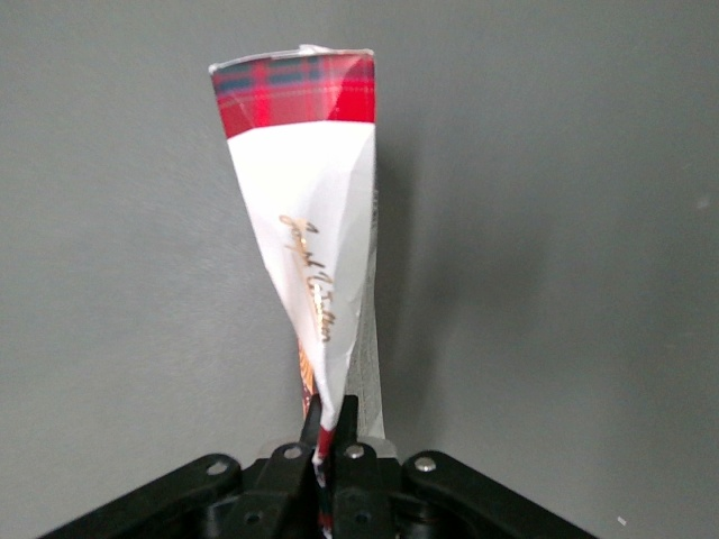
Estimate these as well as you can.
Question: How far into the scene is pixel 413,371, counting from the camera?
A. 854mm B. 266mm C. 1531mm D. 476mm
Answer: B. 266mm

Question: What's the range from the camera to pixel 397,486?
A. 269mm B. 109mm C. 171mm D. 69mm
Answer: B. 109mm

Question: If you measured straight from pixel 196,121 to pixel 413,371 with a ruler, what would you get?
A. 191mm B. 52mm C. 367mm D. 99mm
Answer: A. 191mm

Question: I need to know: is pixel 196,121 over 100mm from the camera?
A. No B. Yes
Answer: B. Yes

